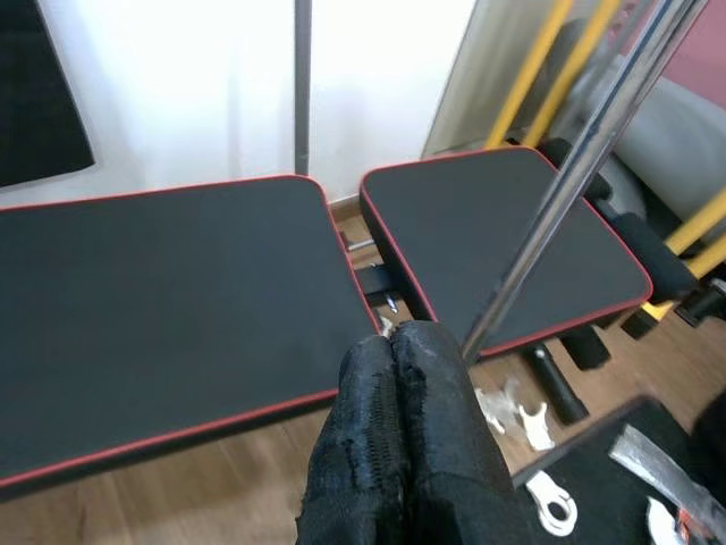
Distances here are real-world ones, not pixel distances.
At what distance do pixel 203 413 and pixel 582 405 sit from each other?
0.799 metres

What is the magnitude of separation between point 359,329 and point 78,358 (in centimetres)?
25.9

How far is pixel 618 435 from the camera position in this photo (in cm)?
94.4

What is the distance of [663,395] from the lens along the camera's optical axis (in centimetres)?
102.8

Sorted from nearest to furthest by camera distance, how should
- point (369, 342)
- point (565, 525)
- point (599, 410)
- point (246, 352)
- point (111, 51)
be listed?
point (369, 342) → point (246, 352) → point (111, 51) → point (565, 525) → point (599, 410)

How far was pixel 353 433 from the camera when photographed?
6.7cm

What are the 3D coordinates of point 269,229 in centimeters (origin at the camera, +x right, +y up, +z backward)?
(-11.8, 4.7, -54.3)

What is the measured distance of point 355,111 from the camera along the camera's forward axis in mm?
939

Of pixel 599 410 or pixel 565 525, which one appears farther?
pixel 599 410

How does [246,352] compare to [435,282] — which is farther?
[435,282]

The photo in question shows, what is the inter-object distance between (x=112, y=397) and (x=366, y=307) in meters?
0.251

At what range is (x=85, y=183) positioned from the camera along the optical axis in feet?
2.395

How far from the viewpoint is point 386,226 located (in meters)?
0.561

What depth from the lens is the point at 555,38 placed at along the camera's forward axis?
42.68 inches

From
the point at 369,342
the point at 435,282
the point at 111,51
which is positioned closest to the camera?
the point at 369,342

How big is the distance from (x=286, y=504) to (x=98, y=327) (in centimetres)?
51.0

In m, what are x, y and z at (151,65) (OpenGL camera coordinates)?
(-0.317, 0.295, -0.663)

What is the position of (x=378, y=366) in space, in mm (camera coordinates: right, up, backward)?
(1, -16, -78)

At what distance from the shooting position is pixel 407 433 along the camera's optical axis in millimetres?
70

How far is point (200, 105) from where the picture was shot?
2.465ft

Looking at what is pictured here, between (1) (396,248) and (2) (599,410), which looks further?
(2) (599,410)

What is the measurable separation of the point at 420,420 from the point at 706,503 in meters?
1.083

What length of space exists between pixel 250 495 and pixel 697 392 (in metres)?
0.994
